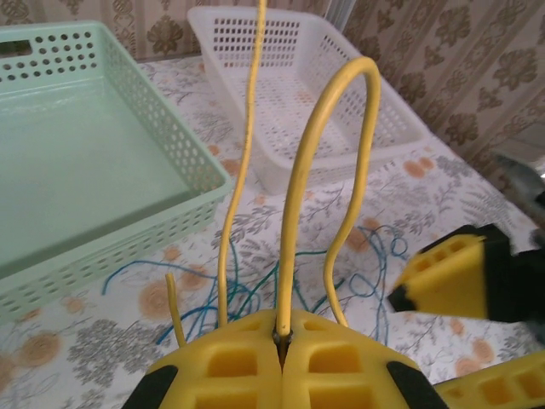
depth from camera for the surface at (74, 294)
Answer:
approximately 0.321 m
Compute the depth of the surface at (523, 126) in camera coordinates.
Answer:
approximately 0.592 m
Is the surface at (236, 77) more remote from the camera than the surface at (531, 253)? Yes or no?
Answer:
yes
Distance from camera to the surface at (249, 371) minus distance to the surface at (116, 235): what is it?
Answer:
approximately -0.216 m
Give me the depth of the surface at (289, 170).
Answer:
approximately 0.361 m
